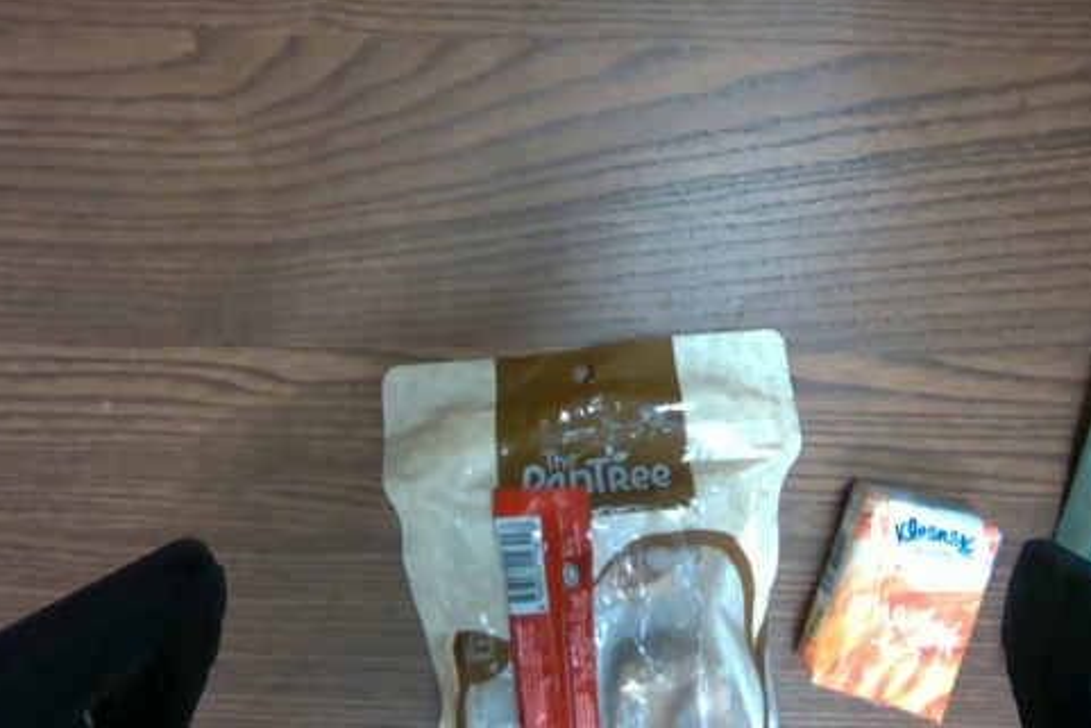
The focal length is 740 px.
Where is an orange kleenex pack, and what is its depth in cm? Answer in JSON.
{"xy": [912, 554], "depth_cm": 26.3}
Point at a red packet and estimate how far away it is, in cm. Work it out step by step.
Position in the image: (540, 515)
Edges: (509, 610), (591, 606)
Apparent size = sqrt((591 - 509)^2 + (610 - 606)^2) = 82 px
Real size: about 2.8 cm
Distance = focal length * real size / apparent size = 740 * 2.8 / 82 = 25.3 cm
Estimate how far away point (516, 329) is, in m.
0.287
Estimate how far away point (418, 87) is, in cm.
28.5
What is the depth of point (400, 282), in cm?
28.5
